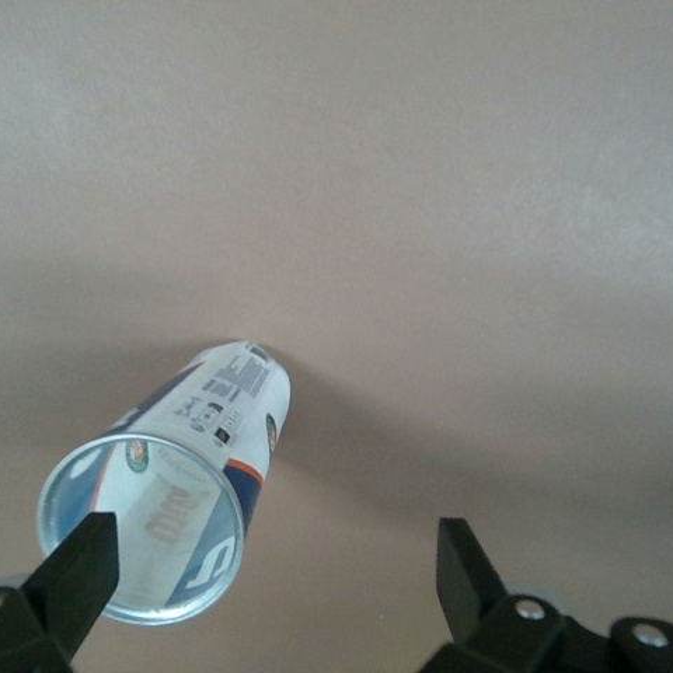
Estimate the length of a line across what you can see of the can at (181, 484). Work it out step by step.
Real span ≈ 7.3 cm
Opposite edges: (127, 414), (240, 562)
Span in the image = √((240 − 127)² + (562 − 414)²) = 186 px
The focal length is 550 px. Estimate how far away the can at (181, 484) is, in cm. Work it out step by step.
Depth = focal length × real span ÷ span in the image = 550 × 7.3 ÷ 186 = 21.6 cm
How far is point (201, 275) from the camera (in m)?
0.385
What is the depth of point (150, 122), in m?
0.368
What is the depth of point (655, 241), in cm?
36.8
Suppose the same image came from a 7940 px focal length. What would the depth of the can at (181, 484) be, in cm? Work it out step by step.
Depth = focal length × real span ÷ span in the image = 7940 × 7.3 ÷ 186 = 311.6 cm
